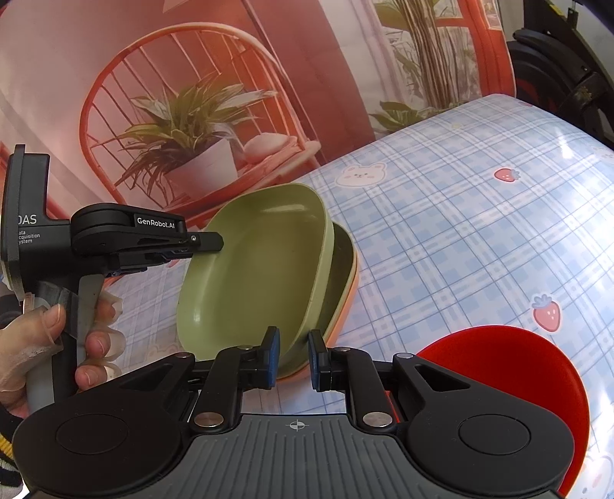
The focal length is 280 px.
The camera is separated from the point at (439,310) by 19.7 cm.
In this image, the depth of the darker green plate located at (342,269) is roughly 20.1 cm.
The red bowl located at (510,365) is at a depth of 11.7 cm.
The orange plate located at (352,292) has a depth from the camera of 20.9 cm.
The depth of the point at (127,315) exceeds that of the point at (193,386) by 30.9 cm.
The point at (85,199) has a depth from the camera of 49.1 cm.
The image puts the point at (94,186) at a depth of 48.0 cm.
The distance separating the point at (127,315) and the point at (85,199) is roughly 31.5 cm.
